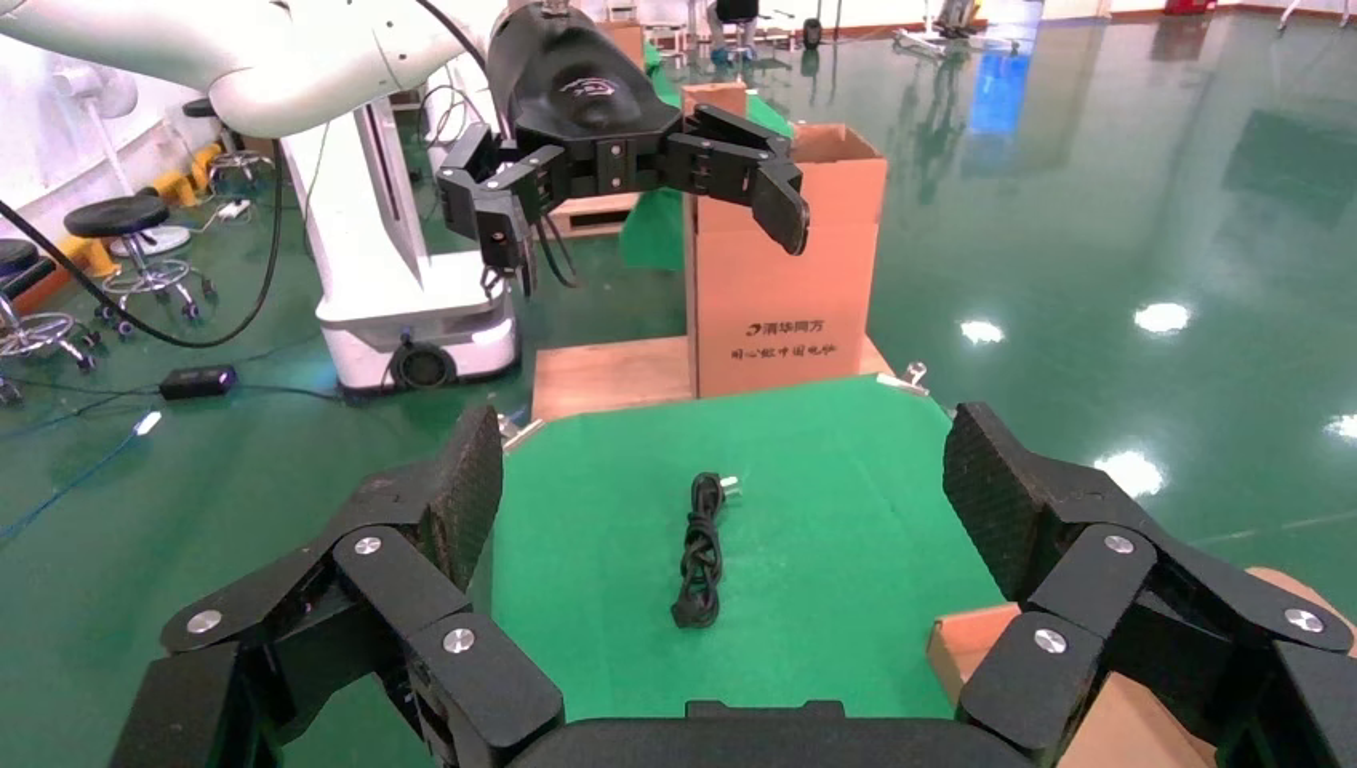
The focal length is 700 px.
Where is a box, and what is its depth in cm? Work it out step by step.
Pixel: (775, 303)
Opposite edges: (687, 260), (874, 260)
Size in pixels = 874 - 687 = 187 px
Real size ≈ 42.2 cm
Depth = focal length * real size / size in pixels = 700 * 42.2 / 187 = 158.0 cm
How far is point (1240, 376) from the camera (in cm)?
194.4
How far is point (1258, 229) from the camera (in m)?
2.716
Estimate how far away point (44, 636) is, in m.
1.512
